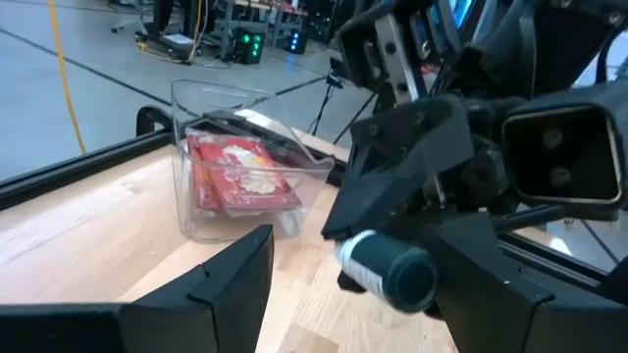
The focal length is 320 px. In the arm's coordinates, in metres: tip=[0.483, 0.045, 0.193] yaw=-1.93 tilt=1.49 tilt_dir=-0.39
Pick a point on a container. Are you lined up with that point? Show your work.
Container: at (251, 176)
Where the gripper would land, going straight down: (345, 237)
Gap right in the picture ≈ -0.058 m
Gap up in the picture ≈ 0.274 m
Picture right, in the arm's axes = (cos(yaw), sin(yaw)) = (cos(-1.93), sin(-1.93)) = (-0.352, -0.936)
Picture up, in the arm's axes = (-sin(yaw), cos(yaw)) = (0.936, -0.352)
Move = gap right * picture right + gap up * picture up = -0.058 * (-0.352, -0.936) + 0.274 * (0.936, -0.352) = (0.277, -0.042) m
Goal = tip + move = (0.483, 0.045) + (0.277, -0.042) = (0.760, 0.003) m
Length of the move = sqrt(0.277^2 + (-0.042)^2) = 0.280 m
Lined up (within 0.02 m)? 0.280 >= 0.02, so no
